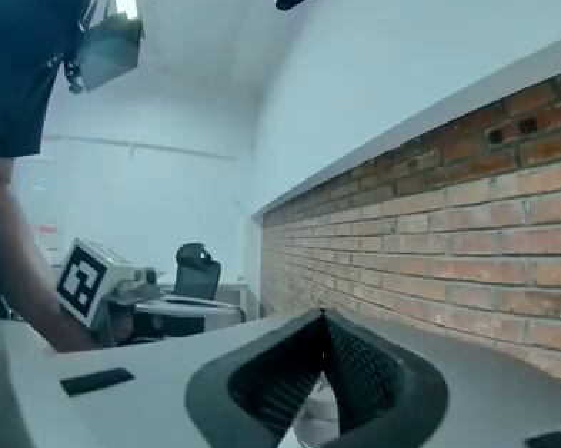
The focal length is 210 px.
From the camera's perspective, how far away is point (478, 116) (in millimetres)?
327

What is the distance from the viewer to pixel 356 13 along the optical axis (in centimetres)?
59.3

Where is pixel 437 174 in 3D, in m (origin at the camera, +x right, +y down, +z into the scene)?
(0.403, -0.125, 0.454)

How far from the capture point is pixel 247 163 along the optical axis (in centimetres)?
266.6

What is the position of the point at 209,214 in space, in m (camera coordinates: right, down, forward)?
(-0.829, -0.102, 2.510)

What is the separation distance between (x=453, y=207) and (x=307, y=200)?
916mm

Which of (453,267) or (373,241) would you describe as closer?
(453,267)

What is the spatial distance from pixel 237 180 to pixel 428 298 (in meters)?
2.45

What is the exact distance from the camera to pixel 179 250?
5.018 feet

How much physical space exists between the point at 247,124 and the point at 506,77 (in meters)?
2.85

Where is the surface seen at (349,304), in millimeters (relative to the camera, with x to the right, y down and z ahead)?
(262, 326, 804)

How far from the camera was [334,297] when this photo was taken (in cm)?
91.4

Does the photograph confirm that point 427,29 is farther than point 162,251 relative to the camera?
No

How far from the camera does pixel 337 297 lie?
2.930ft

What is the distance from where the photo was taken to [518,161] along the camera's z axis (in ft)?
0.83

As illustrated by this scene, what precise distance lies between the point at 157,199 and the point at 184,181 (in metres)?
0.36

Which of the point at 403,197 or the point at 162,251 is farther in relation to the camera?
the point at 162,251

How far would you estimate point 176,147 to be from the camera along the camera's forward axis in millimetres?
2463

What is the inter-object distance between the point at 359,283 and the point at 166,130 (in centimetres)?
275.6

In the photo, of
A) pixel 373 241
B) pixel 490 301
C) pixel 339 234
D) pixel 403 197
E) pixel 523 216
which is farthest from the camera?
pixel 339 234

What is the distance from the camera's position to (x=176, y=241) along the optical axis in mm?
2399

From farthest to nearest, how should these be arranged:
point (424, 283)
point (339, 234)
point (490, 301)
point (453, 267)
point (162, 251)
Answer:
point (162, 251) > point (339, 234) > point (424, 283) > point (453, 267) > point (490, 301)

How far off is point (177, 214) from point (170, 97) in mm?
1522
